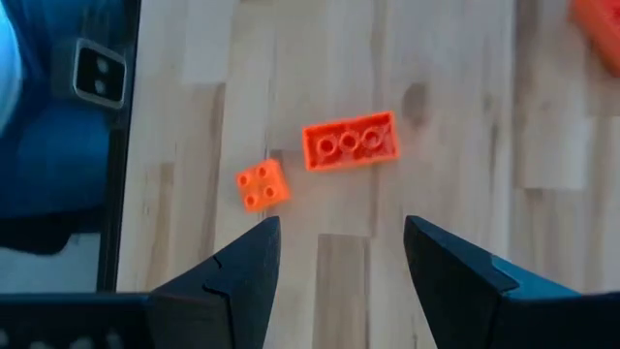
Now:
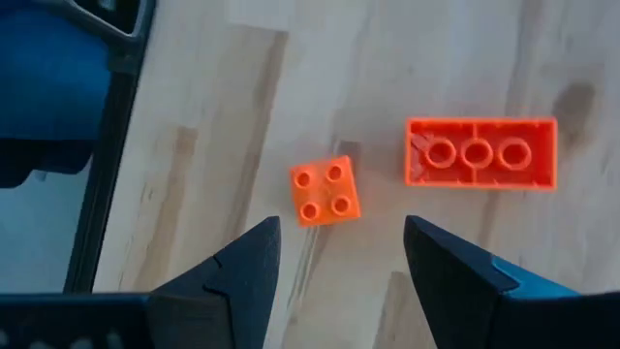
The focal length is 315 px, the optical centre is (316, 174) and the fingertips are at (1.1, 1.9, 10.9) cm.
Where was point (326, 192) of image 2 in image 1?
[259, 185]
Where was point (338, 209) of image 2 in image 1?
[268, 196]
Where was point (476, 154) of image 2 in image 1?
[348, 142]
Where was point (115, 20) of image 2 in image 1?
[108, 96]
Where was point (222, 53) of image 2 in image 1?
[183, 106]
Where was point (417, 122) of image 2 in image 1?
[308, 129]
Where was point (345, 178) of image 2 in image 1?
[269, 174]
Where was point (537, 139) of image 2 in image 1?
[382, 125]
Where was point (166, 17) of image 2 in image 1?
[142, 87]
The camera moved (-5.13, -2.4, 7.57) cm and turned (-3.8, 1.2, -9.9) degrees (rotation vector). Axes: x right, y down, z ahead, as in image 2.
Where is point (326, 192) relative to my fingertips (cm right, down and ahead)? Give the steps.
Same point in image 1: (259, 185)
Lens distortion: small
Corrected for the turn = (259, 185) rotated by (3.8, -1.2, 9.9) degrees = (253, 154)
Shift in x = 253 − 326 = -73 px
Pixels from centre = 253 − 316 = -63 px
Depth = (focal length × move right − pixels from centre × move ahead) ÷ shift = (315 × (-5.13) − (-63) × 7.57) ÷ (-73) = (-1615.95 − (-476.91)) ÷ (-73) = -1139.04 ÷ (-73) = 15.6 cm
Right of the camera = (x − centre x) × depth ÷ focal length = (326 − 316) × 15.6 ÷ 315 = 0.5 cm
Down from the camera = (y − centre y) × depth ÷ focal length = (192 − 174) × 15.6 ÷ 315 = 0.9 cm
Offset = (right, down, depth) − fingertips = (0.5, 0.9, 15.6) − (1.1, 1.9, 10.9) = (-0.6, -1.0, 4.7) cm
Between the fingers? no
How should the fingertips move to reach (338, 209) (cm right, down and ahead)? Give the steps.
Same point in image 1: (268, 196)
Lens distortion: small
Corrected for the turn = (268, 196) rotated by (3.8, -1.2, 9.9) degrees = (260, 166)
Shift in x = 260 − 338 = -78 px
Pixels from centre = 260 − 316 = -56 px
Depth = (focal length × move right − pixels from centre × move ahead) ÷ shift = (315 × (-5.13) − (-56) × 7.57) ÷ (-78) = (-1615.95 − (-423.92)) ÷ (-78) = -1192.03 ÷ (-78) = 15.3 cm
Right of the camera = (x − centre x) × depth ÷ focal length = (338 − 316) × 15.3 ÷ 315 = 1.1 cm
Down from the camera = (y − centre y) × depth ÷ focal length = (209 − 174) × 15.3 ÷ 315 = 1.7 cm
Offset = (right, down, depth) − fingertips = (1.1, 1.7, 15.3) − (1.1, 1.9, 10.9) = (0.0, -0.2, 4.4) cm
Between the fingers? no
